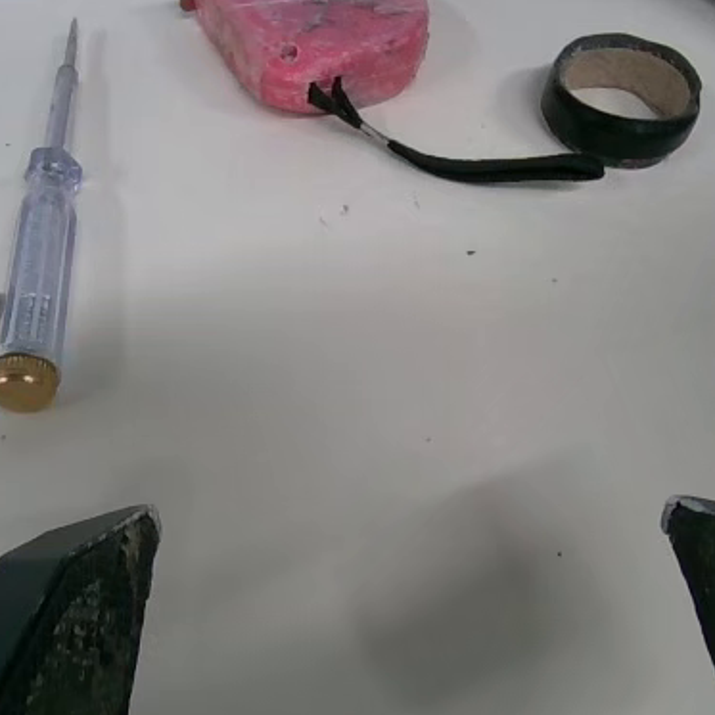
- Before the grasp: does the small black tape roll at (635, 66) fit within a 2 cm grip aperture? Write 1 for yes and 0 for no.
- 0
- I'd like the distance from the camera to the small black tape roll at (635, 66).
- 20.1 cm
